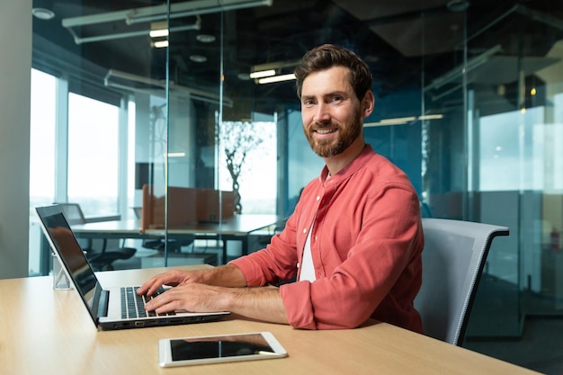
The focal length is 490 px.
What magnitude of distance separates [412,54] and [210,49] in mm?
1558

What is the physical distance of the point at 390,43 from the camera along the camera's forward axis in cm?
384

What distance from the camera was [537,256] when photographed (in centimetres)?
339

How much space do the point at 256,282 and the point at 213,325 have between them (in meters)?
0.43

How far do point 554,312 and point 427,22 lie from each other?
2.26 m

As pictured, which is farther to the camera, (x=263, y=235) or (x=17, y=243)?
(x=263, y=235)

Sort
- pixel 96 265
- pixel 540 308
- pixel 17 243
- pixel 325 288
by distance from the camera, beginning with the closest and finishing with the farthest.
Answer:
pixel 325 288
pixel 17 243
pixel 540 308
pixel 96 265

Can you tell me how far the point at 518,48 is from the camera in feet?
11.3

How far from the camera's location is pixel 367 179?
123cm

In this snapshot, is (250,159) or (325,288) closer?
(325,288)

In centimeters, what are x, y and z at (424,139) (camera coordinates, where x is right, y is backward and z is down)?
(108, -368, -36)

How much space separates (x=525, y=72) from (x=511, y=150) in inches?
21.8

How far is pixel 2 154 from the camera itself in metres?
2.37

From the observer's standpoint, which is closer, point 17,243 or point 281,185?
point 17,243

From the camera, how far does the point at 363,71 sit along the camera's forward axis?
138 cm

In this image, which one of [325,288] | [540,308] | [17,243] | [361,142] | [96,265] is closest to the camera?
[325,288]

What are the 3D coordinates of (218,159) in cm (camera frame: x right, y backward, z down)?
(-46, -351, -20)

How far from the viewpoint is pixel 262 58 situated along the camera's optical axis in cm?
372

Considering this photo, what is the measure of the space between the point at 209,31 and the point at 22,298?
2.64 m

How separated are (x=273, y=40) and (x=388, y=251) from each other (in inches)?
120

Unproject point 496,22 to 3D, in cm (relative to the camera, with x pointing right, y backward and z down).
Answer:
(155, -350, -119)

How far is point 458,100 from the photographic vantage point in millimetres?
3564

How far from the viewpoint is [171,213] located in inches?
128
